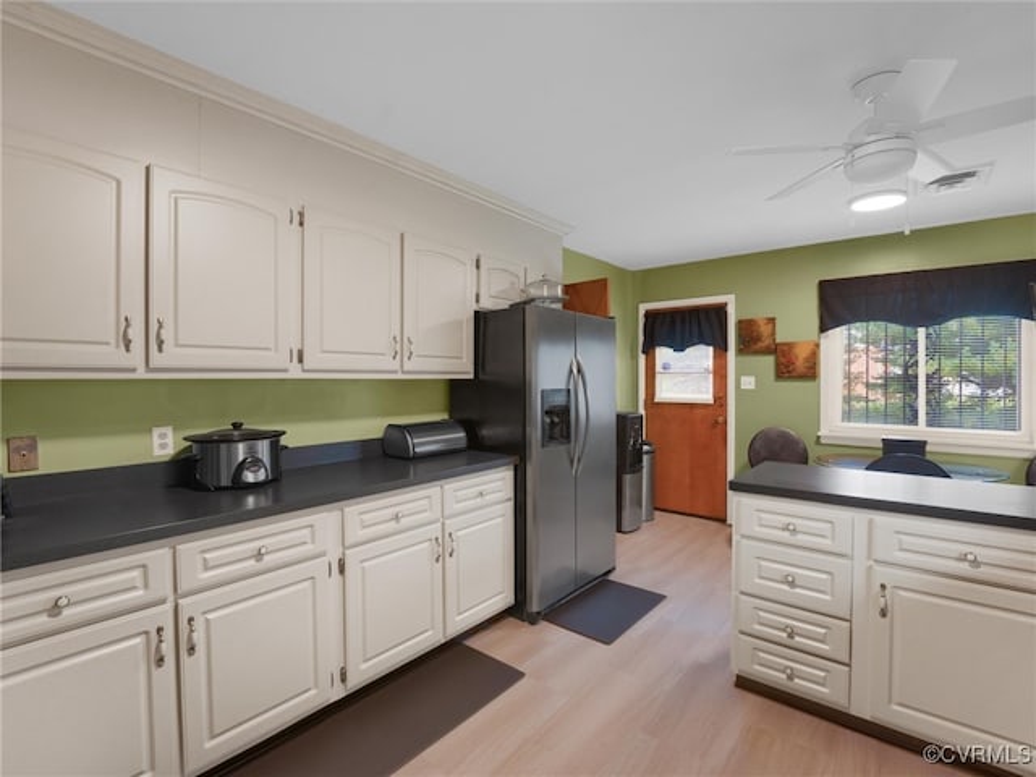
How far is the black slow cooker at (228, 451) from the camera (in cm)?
187.6
